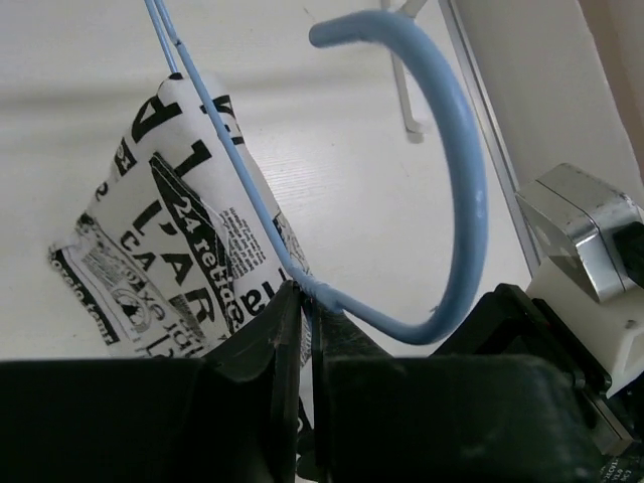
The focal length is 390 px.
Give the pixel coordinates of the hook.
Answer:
[458,171]

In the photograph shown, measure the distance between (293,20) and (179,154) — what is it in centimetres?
43.2

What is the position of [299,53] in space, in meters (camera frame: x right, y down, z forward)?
(-0.036, -0.274, 0.554)

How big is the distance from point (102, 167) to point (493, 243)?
0.562m

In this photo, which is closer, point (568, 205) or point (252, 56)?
point (568, 205)

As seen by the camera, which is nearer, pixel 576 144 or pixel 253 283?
pixel 253 283

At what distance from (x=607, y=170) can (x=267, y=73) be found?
53.1 cm

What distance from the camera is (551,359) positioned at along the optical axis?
0.496ft

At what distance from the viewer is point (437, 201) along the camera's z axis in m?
0.601

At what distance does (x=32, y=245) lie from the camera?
1.288 feet

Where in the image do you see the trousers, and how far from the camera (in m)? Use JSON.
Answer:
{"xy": [171, 252], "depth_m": 0.266}

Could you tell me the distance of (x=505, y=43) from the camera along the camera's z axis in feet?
2.233

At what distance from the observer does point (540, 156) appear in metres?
0.675

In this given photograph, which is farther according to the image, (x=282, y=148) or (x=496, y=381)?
(x=282, y=148)

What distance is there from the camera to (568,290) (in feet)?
0.541

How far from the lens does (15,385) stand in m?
0.032

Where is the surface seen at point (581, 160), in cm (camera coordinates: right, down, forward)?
(41.1, -13.9, 62.5)

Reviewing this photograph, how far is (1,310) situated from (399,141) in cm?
52.6

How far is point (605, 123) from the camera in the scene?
0.588 meters
